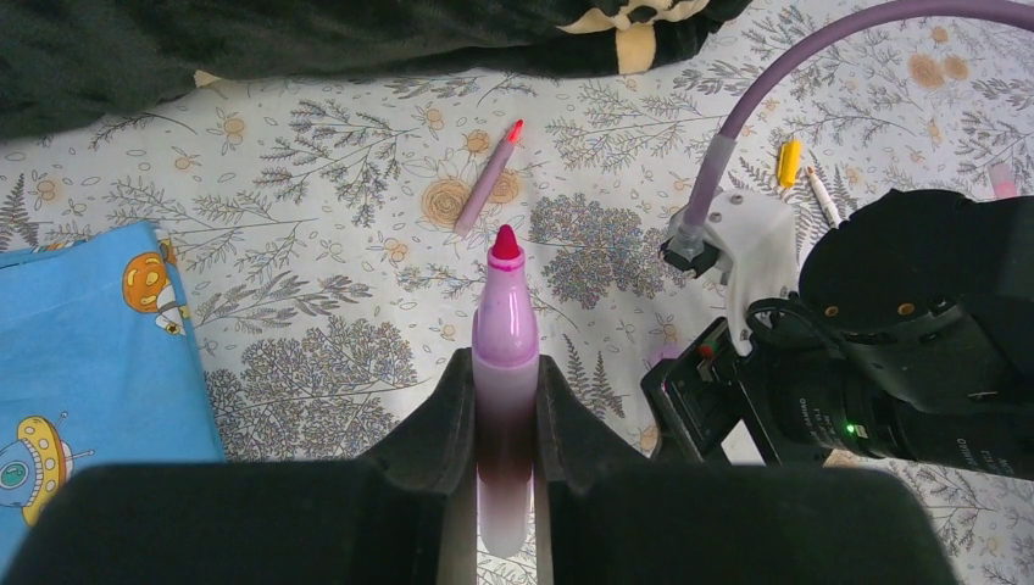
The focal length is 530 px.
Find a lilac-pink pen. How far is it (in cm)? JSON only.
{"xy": [504, 344], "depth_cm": 10.5}
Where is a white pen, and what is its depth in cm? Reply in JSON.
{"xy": [823, 198], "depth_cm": 44.1}
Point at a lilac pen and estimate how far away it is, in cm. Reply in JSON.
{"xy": [496, 163], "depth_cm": 38.6}
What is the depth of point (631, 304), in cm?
38.9
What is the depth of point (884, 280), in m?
0.162
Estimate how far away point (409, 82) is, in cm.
39.5
